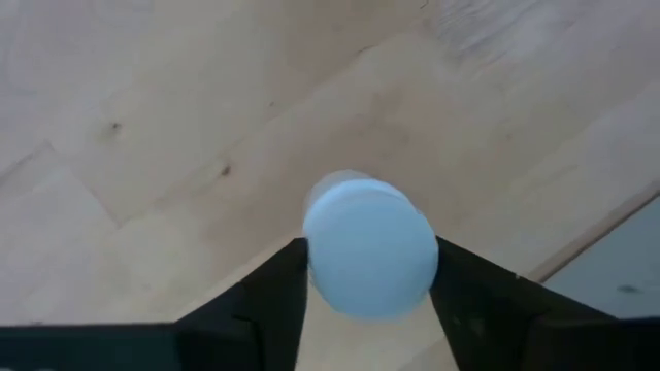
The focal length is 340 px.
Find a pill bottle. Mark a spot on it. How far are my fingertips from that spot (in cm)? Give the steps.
Where the fingertips would meet: at (363, 247), depth ≈ 11.0 cm
Pill bottle: at (370, 247), depth ≈ 9.2 cm
Ahead = object depth − fingertip depth = 9.2 − 11.0 = -1.8 cm
Right of the fingertips ≈ 0.0 cm
Down from the fingertips ≈ -0.3 cm
Total distance = √(ahead² + right² + down²) = √((-1.8)² + 0.0² + (-0.3)²) = 1.8 cm
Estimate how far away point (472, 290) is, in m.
0.075
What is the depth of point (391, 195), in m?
0.093
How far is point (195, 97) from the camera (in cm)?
14.5
